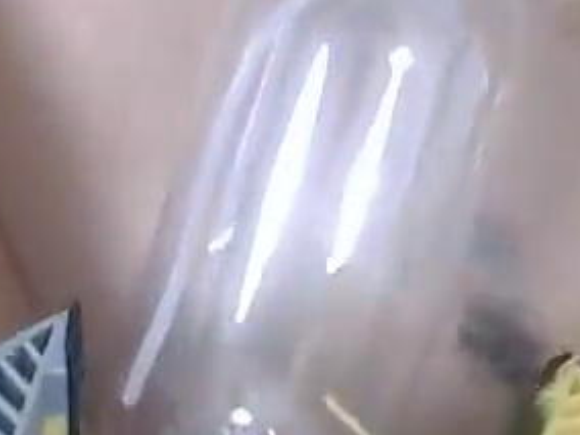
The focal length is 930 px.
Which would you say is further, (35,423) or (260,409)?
(260,409)

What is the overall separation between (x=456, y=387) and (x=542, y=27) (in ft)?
0.19

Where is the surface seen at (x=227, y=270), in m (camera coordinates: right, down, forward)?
(-0.010, 0.009, 0.150)

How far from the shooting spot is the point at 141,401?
15.5 centimetres

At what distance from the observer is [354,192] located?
0.15 meters

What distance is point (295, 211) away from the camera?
0.483 ft

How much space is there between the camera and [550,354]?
0.507 ft

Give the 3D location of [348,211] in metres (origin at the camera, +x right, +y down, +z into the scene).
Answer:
(0.009, -0.001, 0.147)

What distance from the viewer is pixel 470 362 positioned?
0.15m

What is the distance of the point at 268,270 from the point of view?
5.86 inches

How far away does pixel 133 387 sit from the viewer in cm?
15.6

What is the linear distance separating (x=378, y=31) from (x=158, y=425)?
0.240ft

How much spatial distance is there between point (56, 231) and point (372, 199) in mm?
53

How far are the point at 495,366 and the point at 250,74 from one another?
0.06 meters

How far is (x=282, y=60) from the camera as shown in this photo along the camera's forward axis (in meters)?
0.14

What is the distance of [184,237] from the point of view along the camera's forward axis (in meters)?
0.15

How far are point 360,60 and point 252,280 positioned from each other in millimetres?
38

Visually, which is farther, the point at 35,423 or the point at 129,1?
the point at 129,1

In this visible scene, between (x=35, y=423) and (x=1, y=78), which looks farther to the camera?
(x=1, y=78)

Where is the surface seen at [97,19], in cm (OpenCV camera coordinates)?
(-3.1, -3.2, 14.8)
